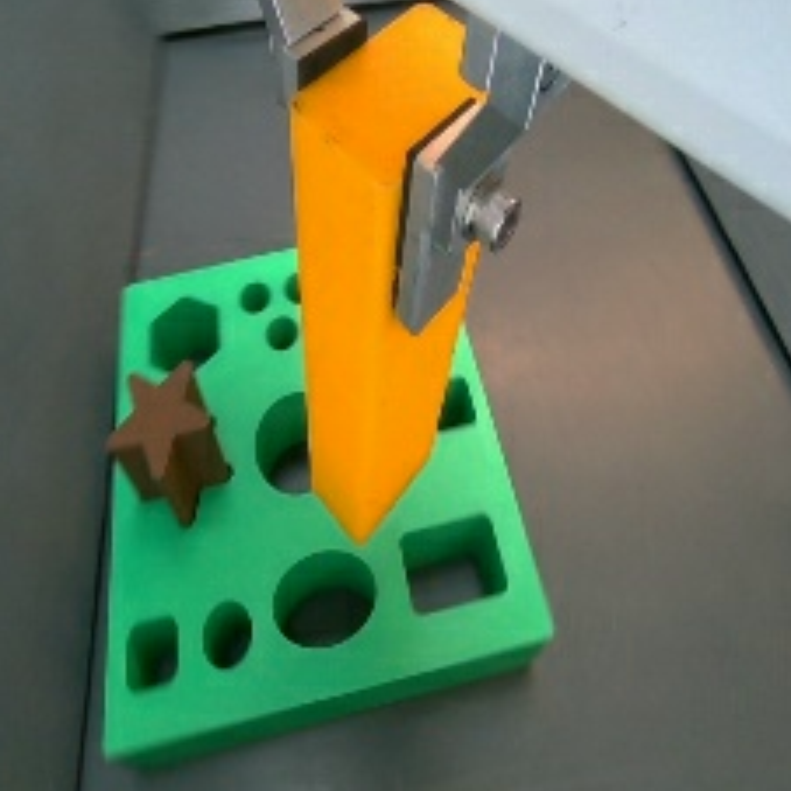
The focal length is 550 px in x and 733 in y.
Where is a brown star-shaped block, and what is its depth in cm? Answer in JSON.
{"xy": [166, 446], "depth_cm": 27.9}
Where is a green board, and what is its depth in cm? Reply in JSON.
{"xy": [253, 617], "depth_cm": 29.0}
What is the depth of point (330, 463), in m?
0.209
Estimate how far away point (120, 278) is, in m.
0.448
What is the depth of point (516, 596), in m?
0.288
